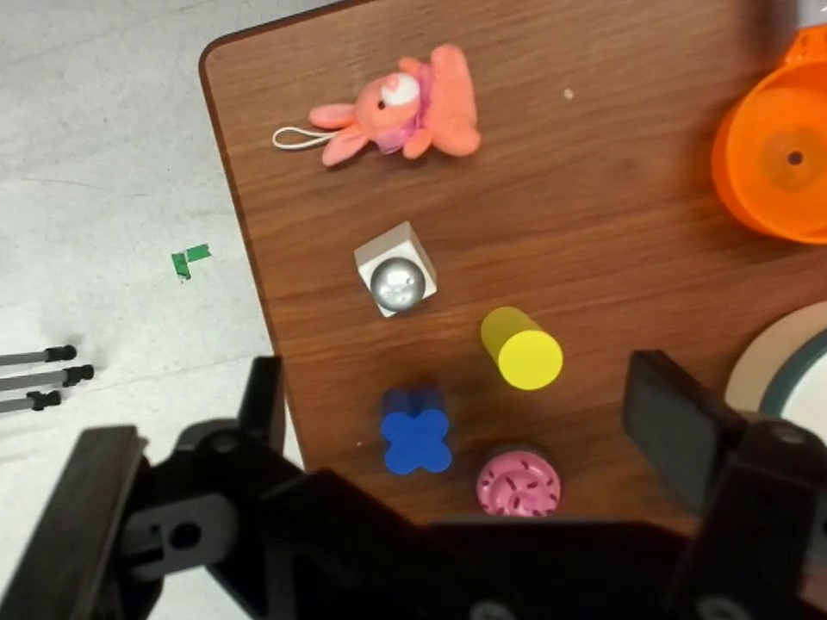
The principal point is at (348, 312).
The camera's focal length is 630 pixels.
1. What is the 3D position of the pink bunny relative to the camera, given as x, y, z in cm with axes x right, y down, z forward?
(3.5, -9.8, 31.8)
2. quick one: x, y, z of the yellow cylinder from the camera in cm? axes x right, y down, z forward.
(8.8, 2.0, 30.3)
